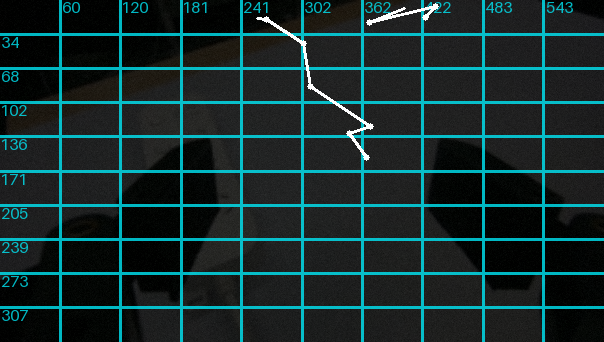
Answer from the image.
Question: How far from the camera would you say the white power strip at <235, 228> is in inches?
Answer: 8.7

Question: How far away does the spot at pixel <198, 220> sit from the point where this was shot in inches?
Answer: 3.6

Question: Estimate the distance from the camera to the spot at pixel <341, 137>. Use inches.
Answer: 13.0

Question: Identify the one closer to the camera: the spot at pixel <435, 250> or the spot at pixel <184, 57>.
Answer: spot at pixel <435, 250>

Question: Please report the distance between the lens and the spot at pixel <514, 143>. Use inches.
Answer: 12.2

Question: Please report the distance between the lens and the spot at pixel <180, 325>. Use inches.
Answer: 8.3

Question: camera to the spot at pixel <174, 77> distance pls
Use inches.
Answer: 17.7

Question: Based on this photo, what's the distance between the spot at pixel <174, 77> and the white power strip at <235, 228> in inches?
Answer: 12.7

